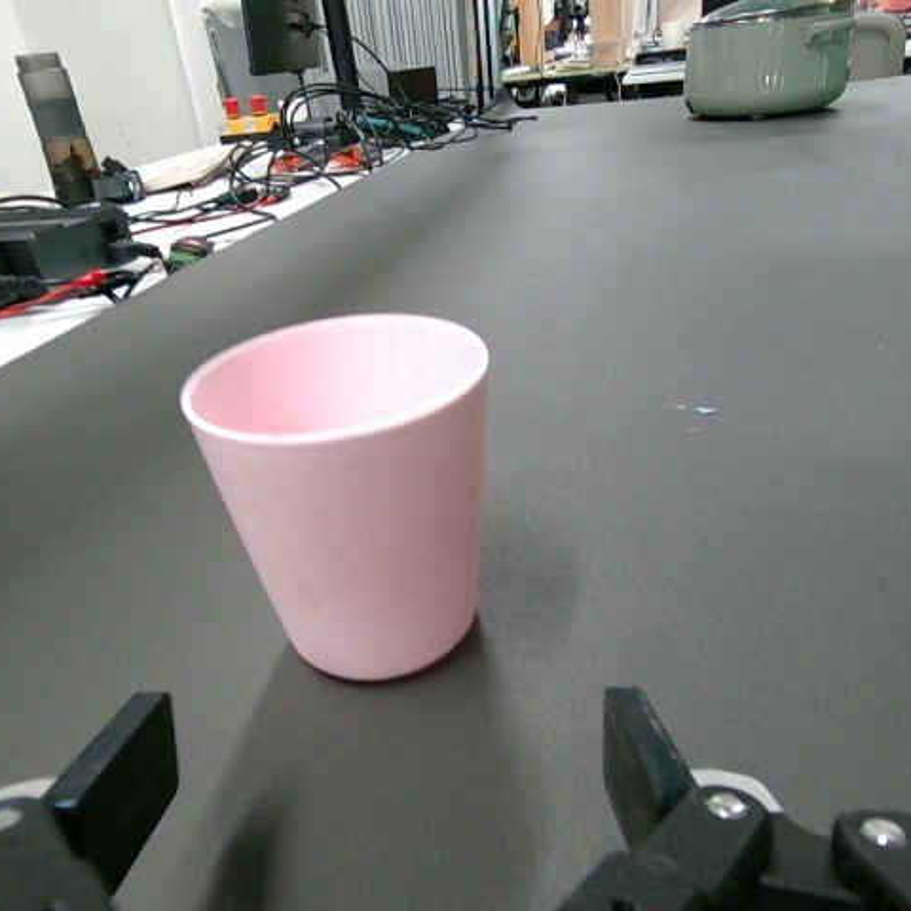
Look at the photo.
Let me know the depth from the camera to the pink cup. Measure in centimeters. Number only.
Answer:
17.0
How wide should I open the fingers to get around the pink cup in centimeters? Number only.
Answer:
6.3
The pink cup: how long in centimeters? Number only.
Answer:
10.0
